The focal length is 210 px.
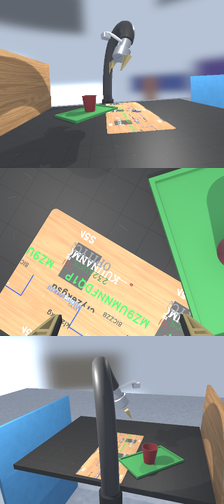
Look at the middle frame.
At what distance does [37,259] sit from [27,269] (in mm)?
24

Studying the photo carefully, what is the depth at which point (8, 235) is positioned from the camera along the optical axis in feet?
1.211

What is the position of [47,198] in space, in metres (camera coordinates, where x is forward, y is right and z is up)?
(0.366, -0.109, 0.091)

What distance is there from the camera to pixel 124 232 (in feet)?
1.128

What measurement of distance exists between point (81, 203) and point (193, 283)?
0.223 metres

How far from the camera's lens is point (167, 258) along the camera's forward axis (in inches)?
13.06

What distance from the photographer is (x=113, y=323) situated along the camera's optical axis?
13.17 inches

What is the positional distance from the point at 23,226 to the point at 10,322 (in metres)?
0.160

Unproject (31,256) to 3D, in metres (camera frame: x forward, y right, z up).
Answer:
(0.361, -0.134, -0.008)

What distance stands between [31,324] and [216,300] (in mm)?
298

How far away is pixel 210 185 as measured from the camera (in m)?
0.329

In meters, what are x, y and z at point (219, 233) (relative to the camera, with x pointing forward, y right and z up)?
(0.321, 0.170, 0.029)

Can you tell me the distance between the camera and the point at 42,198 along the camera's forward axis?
0.367 m

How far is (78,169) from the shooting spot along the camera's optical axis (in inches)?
14.29

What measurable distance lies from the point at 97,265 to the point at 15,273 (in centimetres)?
14.0

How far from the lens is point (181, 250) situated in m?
0.327

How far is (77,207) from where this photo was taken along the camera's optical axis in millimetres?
358
